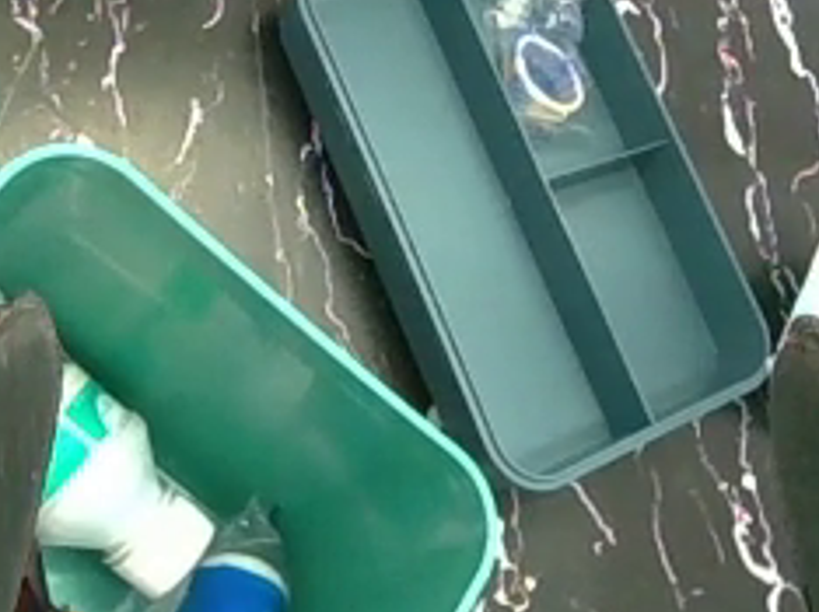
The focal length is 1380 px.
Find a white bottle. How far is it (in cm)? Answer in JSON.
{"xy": [110, 505], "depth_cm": 38.6}
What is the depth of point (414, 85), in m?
0.553
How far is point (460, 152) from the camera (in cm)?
55.2
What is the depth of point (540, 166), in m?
0.543
